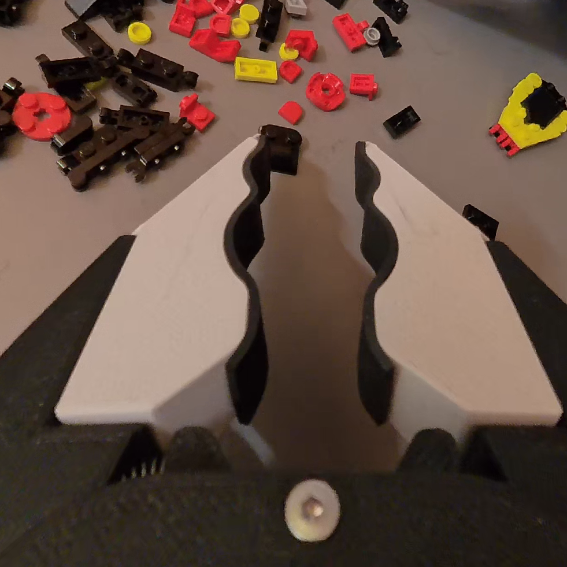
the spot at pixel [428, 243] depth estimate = 92 mm.
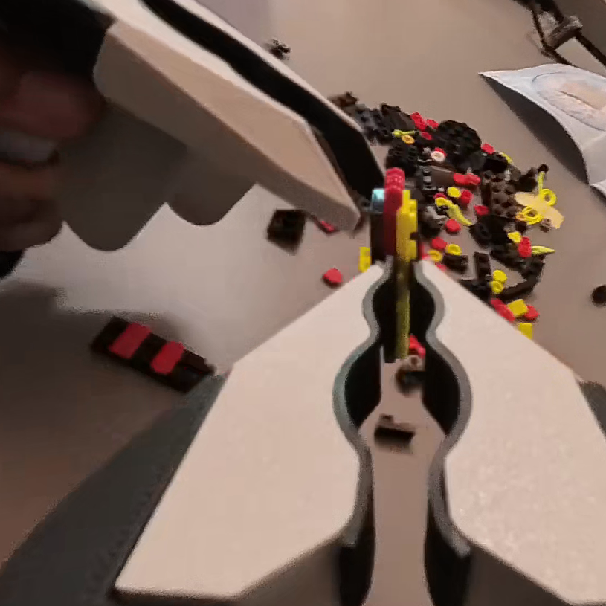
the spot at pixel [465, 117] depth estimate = 409 mm.
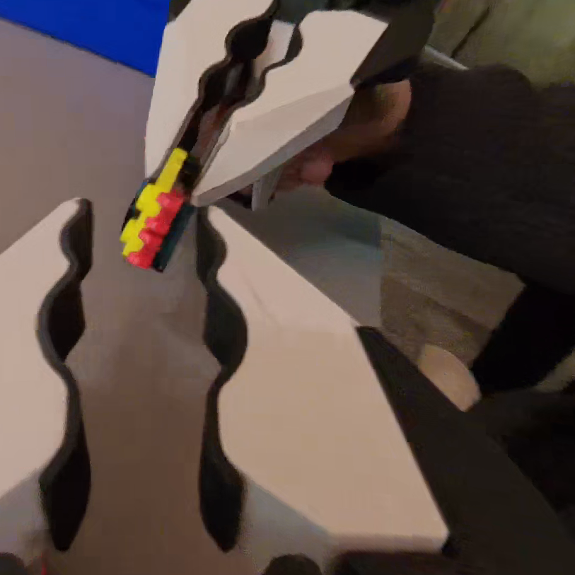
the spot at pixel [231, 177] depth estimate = 153 mm.
